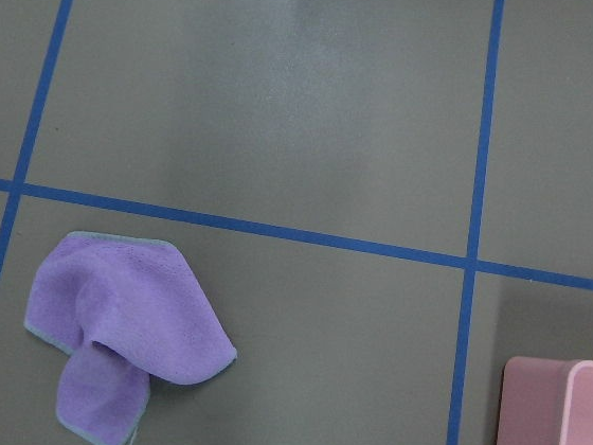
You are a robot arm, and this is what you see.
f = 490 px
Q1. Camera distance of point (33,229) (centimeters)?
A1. Roughly 41.0 centimeters from the viewpoint.

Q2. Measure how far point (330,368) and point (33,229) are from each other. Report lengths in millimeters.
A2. Just about 278 millimeters.

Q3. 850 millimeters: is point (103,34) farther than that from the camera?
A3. no

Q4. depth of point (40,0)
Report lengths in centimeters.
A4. Maybe 43.8 centimeters.

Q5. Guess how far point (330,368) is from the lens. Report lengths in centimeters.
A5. I'd estimate 41.8 centimeters.

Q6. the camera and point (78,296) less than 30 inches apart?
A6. yes

